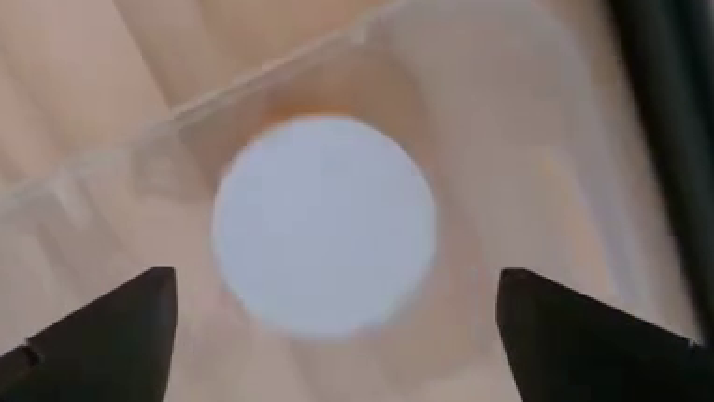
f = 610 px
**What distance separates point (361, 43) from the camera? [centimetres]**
19.1 centimetres

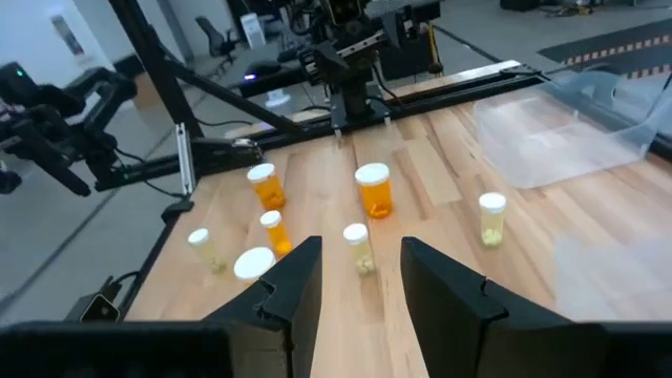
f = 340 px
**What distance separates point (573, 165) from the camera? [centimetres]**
43.8 centimetres

